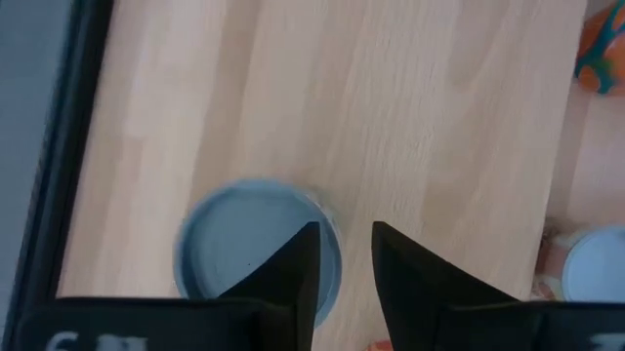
Relative to the jaws, the side-to-side position of the can at (229, 248) is 4.8 cm left.
The TCP, moving up or down in the tool frame to center on the can at (229, 248), needs to go 2.1 cm down.
